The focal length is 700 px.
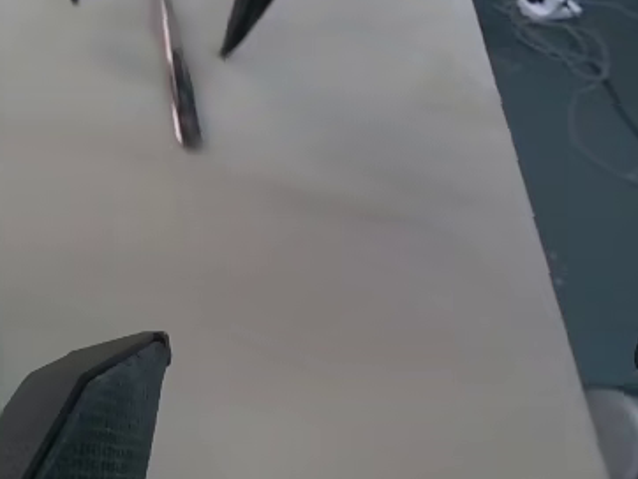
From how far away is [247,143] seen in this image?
326 mm

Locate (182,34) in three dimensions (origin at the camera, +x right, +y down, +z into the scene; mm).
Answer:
(-68, -103, 363)

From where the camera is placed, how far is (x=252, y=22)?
13.24 inches

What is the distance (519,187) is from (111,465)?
0.32 m

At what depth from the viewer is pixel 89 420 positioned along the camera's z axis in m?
0.07

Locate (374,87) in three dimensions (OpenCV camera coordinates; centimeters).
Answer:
(3.0, -8.1, 38.2)

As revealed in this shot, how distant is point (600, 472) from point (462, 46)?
0.27 metres

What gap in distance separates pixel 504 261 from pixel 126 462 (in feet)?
0.88

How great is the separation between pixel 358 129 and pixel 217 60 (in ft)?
0.26

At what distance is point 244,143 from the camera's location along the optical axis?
326 millimetres

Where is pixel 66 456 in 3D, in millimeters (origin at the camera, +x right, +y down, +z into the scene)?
(-25, 22, 68)

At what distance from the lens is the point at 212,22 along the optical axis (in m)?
0.38

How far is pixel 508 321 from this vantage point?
0.30 metres

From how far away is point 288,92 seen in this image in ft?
1.17

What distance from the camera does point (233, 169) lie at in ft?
1.03

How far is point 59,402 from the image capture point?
0.07m

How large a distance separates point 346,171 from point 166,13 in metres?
0.13
